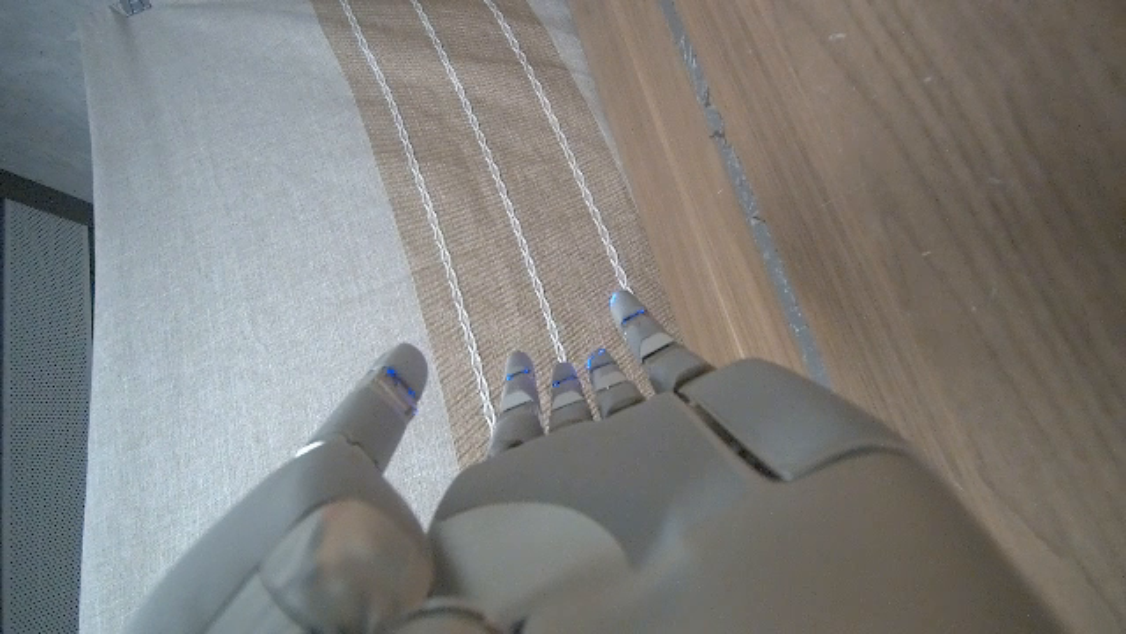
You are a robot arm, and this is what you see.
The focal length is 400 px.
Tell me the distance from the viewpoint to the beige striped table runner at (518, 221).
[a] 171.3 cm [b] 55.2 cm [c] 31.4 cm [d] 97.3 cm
[b] 55.2 cm
